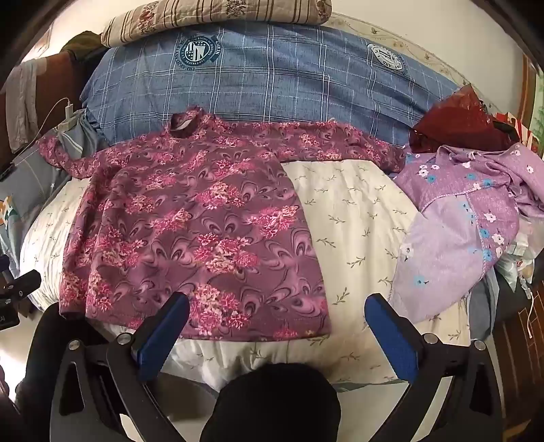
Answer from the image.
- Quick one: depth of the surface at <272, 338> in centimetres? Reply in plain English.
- 18.6 centimetres.
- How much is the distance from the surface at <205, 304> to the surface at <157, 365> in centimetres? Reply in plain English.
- Looks like 13.2 centimetres.
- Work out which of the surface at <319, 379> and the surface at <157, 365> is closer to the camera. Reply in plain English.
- I'd say the surface at <157, 365>.
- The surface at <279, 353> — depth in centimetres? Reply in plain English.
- It's about 19.7 centimetres away.
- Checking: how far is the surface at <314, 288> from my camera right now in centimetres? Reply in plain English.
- Roughly 21.2 centimetres.
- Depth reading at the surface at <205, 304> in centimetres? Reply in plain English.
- Estimated at 19.3 centimetres.
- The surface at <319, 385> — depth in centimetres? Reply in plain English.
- Maybe 18.9 centimetres.
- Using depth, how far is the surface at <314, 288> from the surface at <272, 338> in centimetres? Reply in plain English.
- That's roughly 6.8 centimetres.
